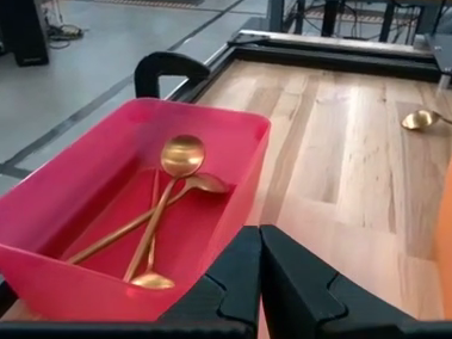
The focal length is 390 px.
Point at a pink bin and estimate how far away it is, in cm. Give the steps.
Position in the image: (100, 227)
Edges: (21, 300), (264, 117)
Span in pixels = √((264 - 21)² + (300 - 117)²) = 304 px
Actual span ≈ 20.7 cm
Distance = focal length · actual span / span in pixels = 390 · 20.7 / 304 = 26.6 cm
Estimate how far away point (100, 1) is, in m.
4.942
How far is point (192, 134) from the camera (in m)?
0.334
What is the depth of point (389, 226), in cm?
30.3
